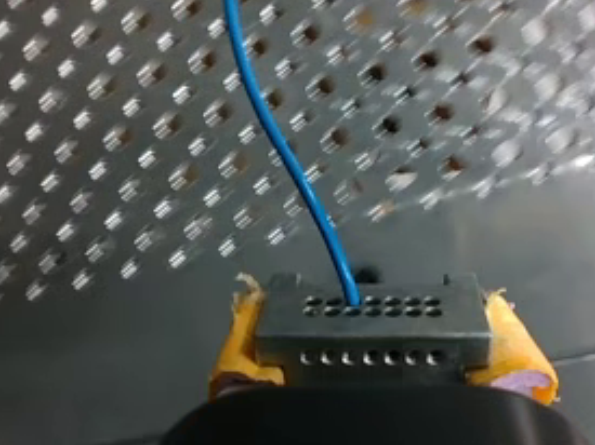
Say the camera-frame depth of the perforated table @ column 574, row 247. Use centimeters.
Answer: Roughly 23.0cm.
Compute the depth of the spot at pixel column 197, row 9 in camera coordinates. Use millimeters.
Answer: The spot at pixel column 197, row 9 sits about 246mm away.
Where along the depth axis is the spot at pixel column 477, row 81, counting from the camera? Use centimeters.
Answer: It's about 23.0cm away.
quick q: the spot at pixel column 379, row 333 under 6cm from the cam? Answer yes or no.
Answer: No
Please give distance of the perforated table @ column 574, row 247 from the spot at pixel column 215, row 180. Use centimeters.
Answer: About 13.6cm, straight-line.
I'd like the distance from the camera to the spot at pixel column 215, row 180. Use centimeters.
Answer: Around 25.1cm.
